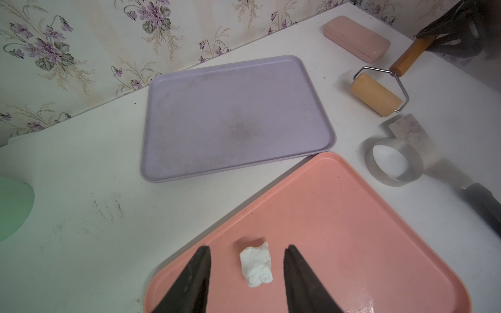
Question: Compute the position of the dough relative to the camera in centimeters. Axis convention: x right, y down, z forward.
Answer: (1.1, 14.0, 23.8)

